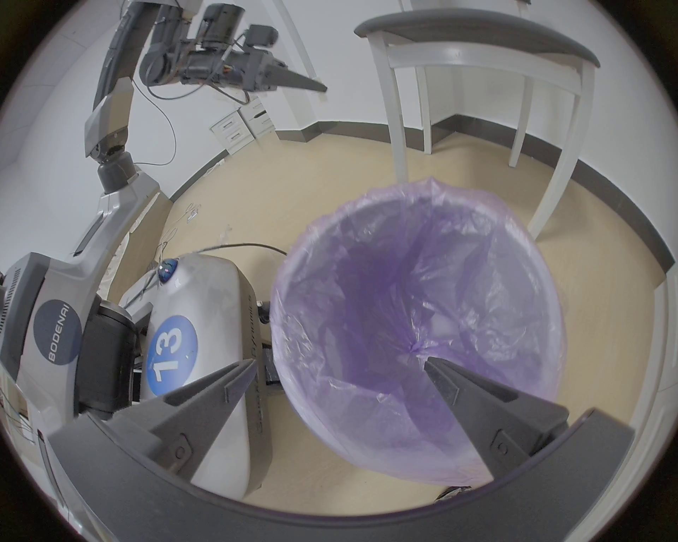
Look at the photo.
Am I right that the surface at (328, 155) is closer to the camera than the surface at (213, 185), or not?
Yes.
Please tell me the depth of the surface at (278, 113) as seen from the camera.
1020mm.
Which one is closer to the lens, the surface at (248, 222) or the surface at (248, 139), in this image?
The surface at (248, 222).
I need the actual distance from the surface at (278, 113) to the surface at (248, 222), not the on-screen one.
957mm.
